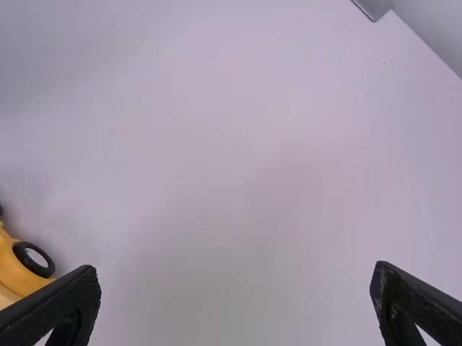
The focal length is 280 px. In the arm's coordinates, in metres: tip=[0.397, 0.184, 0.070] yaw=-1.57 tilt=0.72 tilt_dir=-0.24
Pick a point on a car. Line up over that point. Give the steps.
Car: at (26, 266)
Spot straight below the gripper: (204, 262)
Offset right in the image ~ -0.100 m
Offset up in the image ~ 0.001 m
Image right, in the arm's axes = (cos(yaw), sin(yaw)) = (cos(-1.57), sin(-1.57)) = (0.001, -1.000)
Image up, in the arm's axes = (-sin(yaw), cos(yaw)) = (1.000, 0.001)
Move = offset right * image right + offset up * image up = -0.100 * (0.001, -1.000) + 0.001 * (1.000, 0.001) = (0.001, 0.100) m
Target = tip + move = (0.397, 0.184) + (0.001, 0.100) = (0.398, 0.284) m
Length of the move = sqrt(0.001**2 + 0.100**2) = 0.100 m
Lined up already (within 0.02 m)? 0.100 >= 0.02, so no
